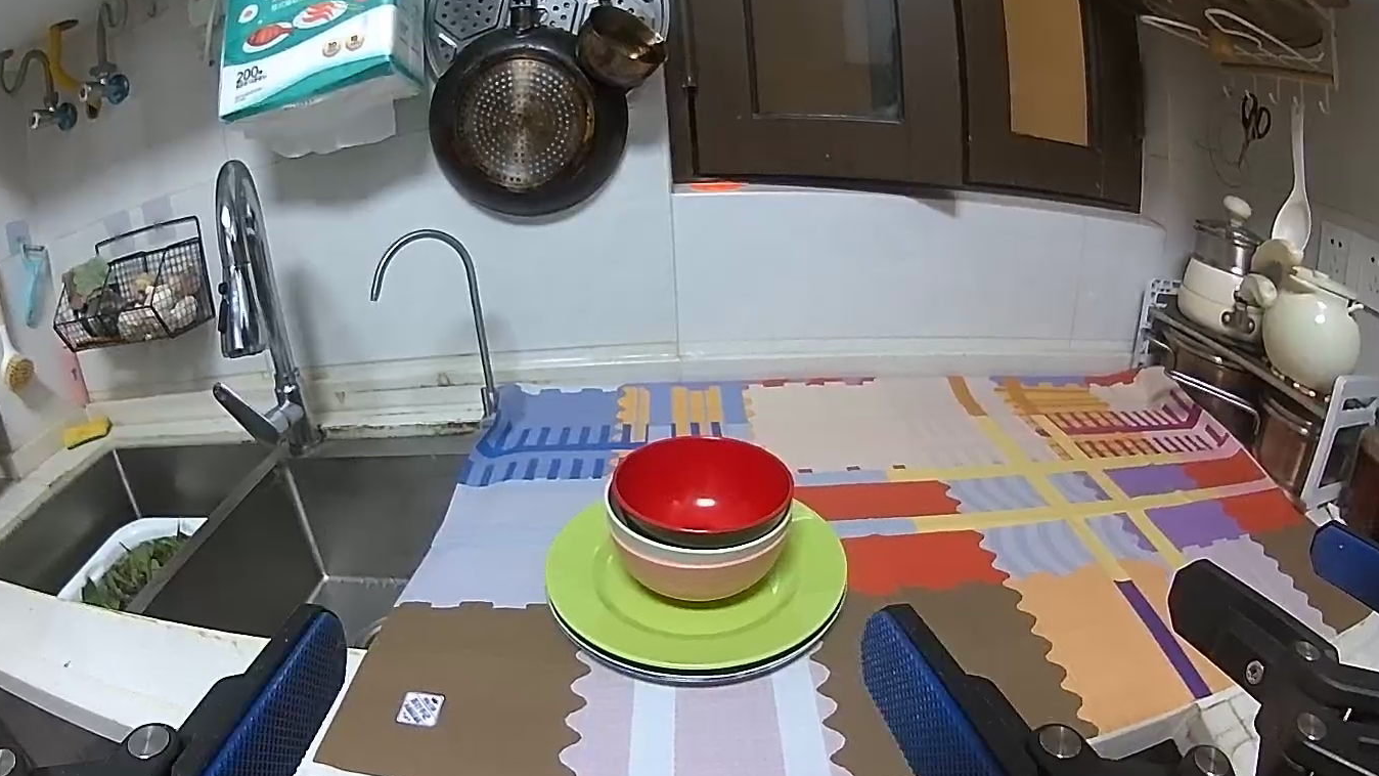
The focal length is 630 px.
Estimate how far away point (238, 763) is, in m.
0.068
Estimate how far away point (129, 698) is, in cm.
33.0
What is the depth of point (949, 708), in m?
0.076
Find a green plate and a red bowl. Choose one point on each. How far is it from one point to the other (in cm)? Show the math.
Green plate: at (641, 628), depth ≈ 38.5 cm
Red bowl: at (681, 489), depth ≈ 43.4 cm
Offset across the image ≈ 8.9 cm
Depth offset = 43.4 − 38.5 = 4.9 cm
Straight-line distance = √(offset across the image² + depth offset²) = √(8.9² + 4.9²) = 10.2 cm
